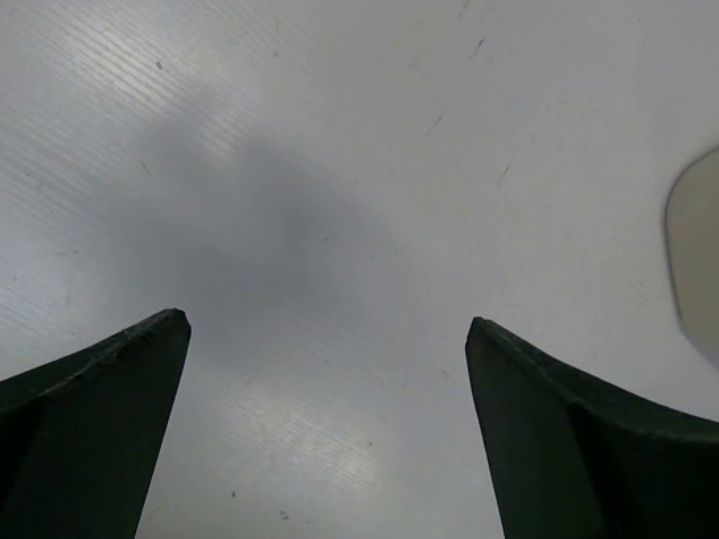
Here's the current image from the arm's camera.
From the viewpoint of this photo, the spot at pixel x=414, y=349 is 37.9 centimetres away.
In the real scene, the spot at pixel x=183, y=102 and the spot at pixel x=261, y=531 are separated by 30.4 centimetres, point to point.
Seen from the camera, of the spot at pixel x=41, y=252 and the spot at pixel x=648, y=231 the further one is the spot at pixel x=648, y=231.
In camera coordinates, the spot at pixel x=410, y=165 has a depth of 33.8 centimetres.
